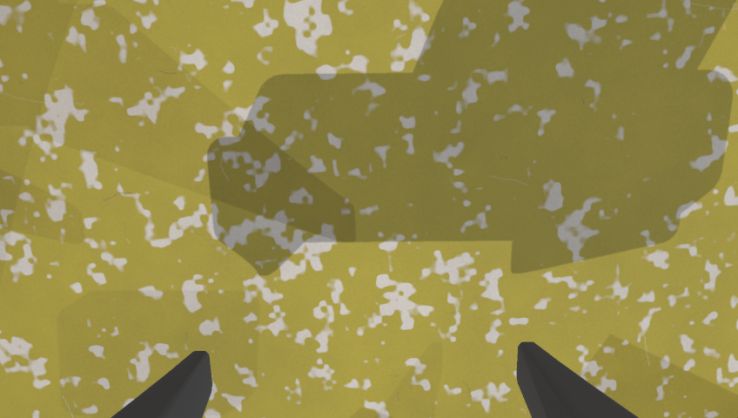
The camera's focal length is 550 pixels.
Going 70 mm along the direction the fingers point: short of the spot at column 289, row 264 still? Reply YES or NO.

NO.

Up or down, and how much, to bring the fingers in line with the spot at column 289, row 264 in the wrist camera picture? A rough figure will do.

To bring the jaws onto the spot at column 289, row 264 vertically in the wrist view, the gripper should travel 9 mm up.

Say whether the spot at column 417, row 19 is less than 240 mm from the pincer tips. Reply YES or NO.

YES.

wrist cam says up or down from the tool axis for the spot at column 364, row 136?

In the gripper's camera frame, the direction toward the spot at column 364, row 136 is up.

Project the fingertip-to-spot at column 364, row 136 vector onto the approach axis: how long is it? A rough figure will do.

The spot at column 364, row 136 lies ahead of the gripper tips, along the gripper axis, by 52 mm.

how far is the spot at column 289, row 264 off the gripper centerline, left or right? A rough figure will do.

Seen from the wrist camera, the spot at column 289, row 264 is offset from the fingertips by 26 mm left.

